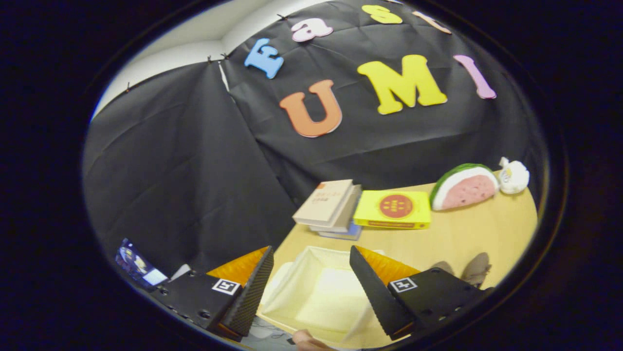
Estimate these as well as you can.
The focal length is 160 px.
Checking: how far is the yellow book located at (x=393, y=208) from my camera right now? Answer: ~49.5 cm
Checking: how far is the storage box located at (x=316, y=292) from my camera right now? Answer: ~32.3 cm
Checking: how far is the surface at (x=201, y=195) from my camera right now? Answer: ~69.7 cm
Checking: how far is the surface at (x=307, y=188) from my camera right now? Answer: ~105.3 cm
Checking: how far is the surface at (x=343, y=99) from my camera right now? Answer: ~68.6 cm
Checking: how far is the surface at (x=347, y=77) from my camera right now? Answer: ~61.0 cm
